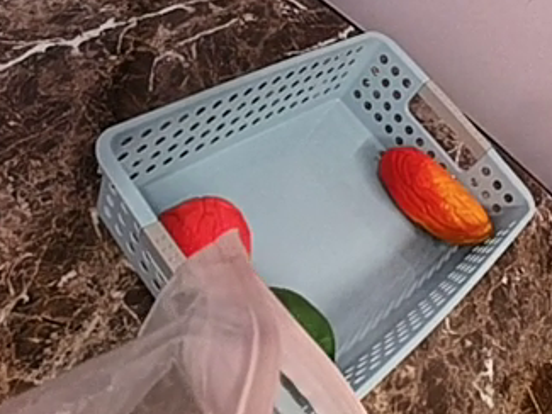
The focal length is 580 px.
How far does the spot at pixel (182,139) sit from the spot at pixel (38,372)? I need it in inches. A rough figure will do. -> 7 inches
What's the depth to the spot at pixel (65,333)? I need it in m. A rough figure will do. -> 0.34 meters
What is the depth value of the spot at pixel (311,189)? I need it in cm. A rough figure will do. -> 48 centimeters
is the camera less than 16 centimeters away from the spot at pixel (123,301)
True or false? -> False
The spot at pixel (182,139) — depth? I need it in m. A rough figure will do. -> 0.40 meters
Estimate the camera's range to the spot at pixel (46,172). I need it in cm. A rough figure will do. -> 39 centimeters
